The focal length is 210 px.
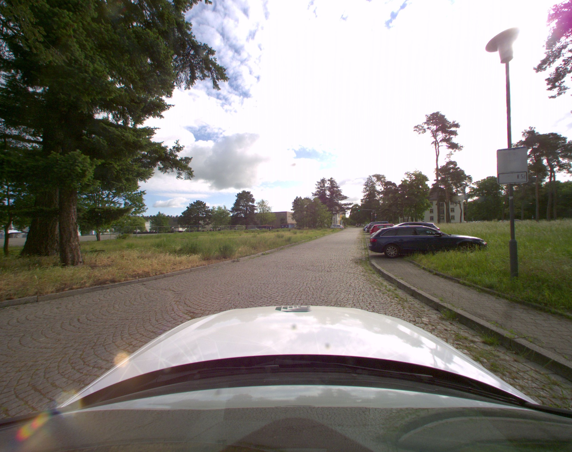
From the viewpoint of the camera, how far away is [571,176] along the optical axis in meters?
44.9

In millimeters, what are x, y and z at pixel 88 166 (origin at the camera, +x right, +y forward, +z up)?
(-5486, 5838, 1579)

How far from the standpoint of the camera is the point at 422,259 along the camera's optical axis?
7.72m

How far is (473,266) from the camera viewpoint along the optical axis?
5.74m

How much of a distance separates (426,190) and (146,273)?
8214 centimetres

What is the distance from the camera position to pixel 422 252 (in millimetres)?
8464

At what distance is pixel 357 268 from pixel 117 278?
25.5 ft

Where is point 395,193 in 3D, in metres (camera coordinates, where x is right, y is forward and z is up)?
(29.85, 60.36, 8.71)

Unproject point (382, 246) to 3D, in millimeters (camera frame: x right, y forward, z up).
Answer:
(4276, 9872, -1006)

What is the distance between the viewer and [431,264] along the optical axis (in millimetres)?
7008

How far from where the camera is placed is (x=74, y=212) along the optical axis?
7.16 metres

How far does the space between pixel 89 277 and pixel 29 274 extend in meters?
1.34

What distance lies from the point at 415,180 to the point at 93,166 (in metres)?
80.5

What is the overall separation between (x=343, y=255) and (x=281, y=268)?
4417 mm

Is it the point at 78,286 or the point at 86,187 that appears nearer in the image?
the point at 78,286

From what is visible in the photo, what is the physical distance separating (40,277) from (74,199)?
8.65ft

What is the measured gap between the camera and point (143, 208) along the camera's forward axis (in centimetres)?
2915

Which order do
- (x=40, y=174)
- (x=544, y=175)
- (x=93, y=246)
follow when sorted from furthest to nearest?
1. (x=544, y=175)
2. (x=93, y=246)
3. (x=40, y=174)

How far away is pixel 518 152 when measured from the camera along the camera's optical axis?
14.8 feet

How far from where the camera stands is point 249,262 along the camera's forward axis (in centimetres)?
974

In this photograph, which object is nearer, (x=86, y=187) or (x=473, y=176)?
(x=86, y=187)

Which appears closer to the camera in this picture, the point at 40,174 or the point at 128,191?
the point at 40,174

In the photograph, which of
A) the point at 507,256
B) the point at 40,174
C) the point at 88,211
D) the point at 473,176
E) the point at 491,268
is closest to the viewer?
the point at 491,268
